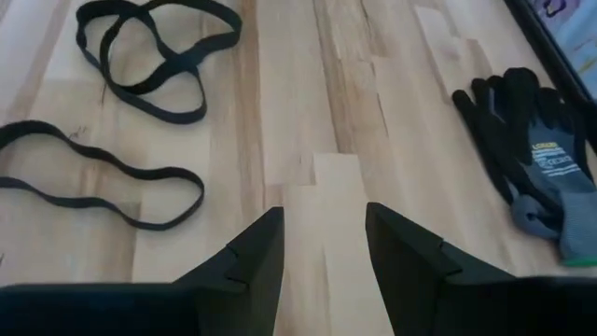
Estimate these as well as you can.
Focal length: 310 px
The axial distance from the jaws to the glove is 22.7cm.
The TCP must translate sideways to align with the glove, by 23.8cm to the right.
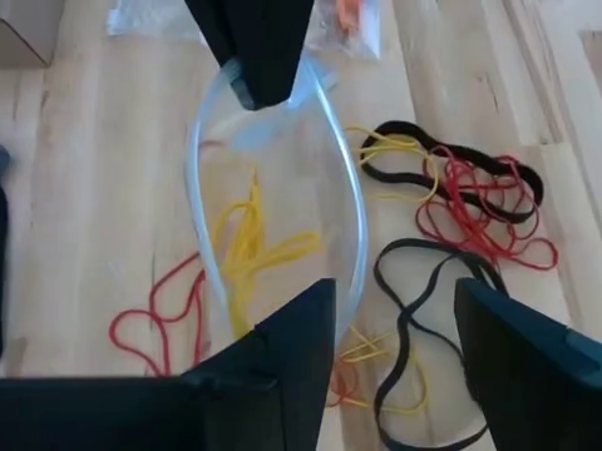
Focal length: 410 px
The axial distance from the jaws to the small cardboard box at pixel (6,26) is 23.9cm.
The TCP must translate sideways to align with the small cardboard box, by 27.9cm to the left.
